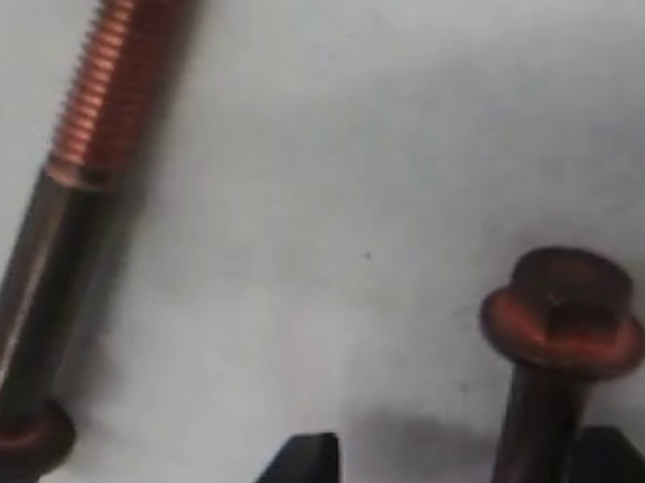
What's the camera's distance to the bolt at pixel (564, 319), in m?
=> roughly 0.111 m
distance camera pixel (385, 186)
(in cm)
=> roughly 12.0 cm
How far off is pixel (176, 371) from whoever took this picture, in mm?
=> roughly 134 mm
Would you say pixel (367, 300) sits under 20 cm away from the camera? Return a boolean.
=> true
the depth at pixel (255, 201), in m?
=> roughly 0.124 m
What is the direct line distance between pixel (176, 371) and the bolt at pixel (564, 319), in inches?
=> roughly 2.1 in
